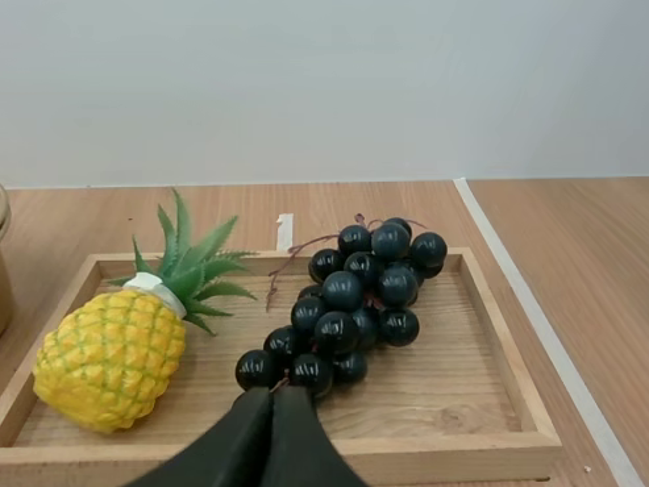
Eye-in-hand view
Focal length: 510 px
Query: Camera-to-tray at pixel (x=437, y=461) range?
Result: approximately 8.7 in
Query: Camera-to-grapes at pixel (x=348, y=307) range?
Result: approximately 10.2 in
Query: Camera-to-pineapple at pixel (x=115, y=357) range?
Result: approximately 8.6 in
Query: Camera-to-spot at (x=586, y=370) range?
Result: approximately 11.3 in
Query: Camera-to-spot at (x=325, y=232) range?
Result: approximately 16.3 in
